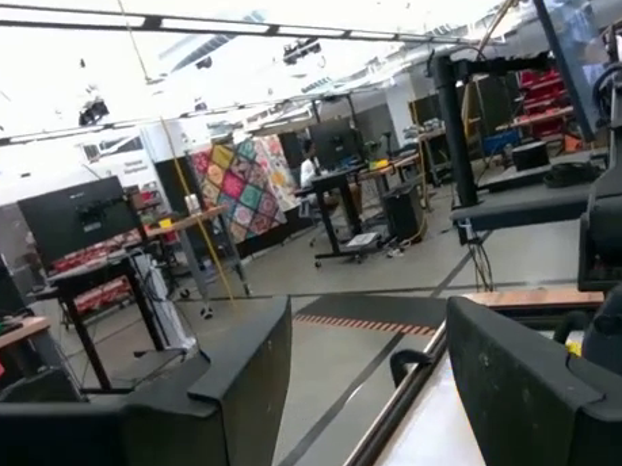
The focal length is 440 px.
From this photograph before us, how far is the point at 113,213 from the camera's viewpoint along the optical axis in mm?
3022

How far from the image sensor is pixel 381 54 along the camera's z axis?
17.713ft

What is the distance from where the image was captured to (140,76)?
5017mm

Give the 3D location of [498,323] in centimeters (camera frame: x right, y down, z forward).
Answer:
(3.8, 1.8, 8.7)

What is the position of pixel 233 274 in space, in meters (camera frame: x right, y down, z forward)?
(-0.928, 0.501, 5.354)

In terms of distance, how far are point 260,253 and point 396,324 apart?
3.604 m

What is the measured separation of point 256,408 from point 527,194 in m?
1.155

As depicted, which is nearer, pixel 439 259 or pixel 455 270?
pixel 455 270

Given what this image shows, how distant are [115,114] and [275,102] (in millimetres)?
1852

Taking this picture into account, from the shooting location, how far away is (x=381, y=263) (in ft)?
13.906

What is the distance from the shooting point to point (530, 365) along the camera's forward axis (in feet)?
0.227

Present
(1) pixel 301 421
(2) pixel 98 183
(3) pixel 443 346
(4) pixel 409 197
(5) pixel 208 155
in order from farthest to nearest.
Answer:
(5) pixel 208 155 → (4) pixel 409 197 → (2) pixel 98 183 → (1) pixel 301 421 → (3) pixel 443 346

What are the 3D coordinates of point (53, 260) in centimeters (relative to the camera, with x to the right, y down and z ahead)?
(-158.3, 17.2, 275.4)

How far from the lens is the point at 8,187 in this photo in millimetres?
4387

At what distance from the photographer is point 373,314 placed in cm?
313.6

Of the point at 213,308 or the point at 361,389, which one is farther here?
the point at 213,308

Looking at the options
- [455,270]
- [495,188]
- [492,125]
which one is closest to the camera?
[495,188]

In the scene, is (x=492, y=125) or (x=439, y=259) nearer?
(x=439, y=259)

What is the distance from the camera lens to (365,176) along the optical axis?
15.353 ft

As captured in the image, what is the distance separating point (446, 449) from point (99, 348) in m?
4.202

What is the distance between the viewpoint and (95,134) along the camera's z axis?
16.062 feet

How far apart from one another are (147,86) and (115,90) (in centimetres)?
33.6

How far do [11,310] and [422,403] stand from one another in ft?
9.655
